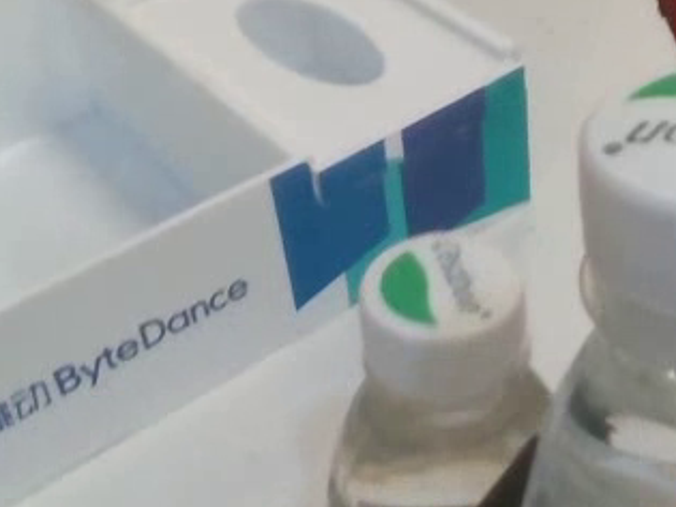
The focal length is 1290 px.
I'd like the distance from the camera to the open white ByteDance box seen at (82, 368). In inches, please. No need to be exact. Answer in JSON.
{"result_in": 18}

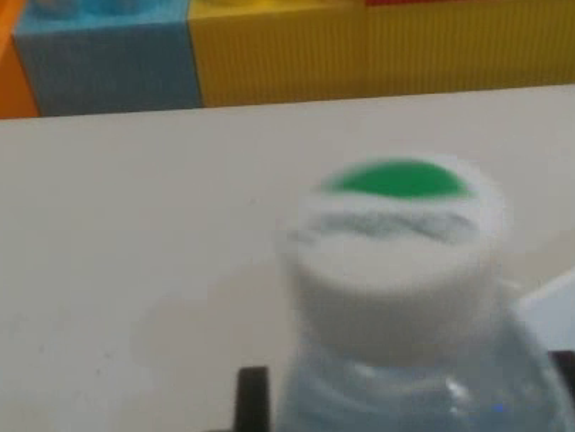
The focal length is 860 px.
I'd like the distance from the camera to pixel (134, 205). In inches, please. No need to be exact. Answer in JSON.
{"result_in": 16}

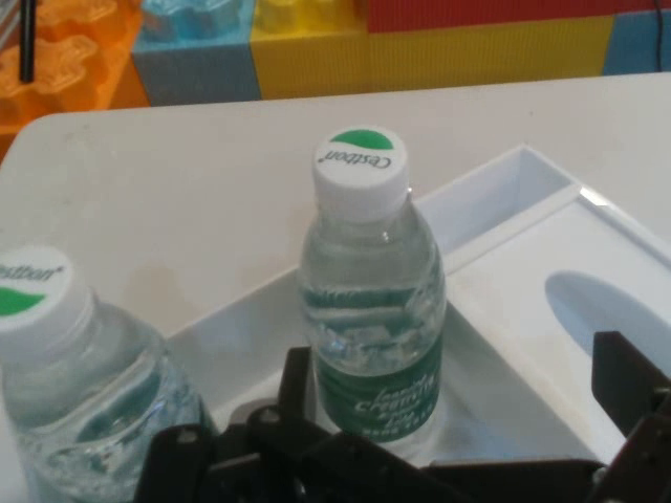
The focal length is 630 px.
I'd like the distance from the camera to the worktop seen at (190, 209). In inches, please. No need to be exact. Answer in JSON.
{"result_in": 18}

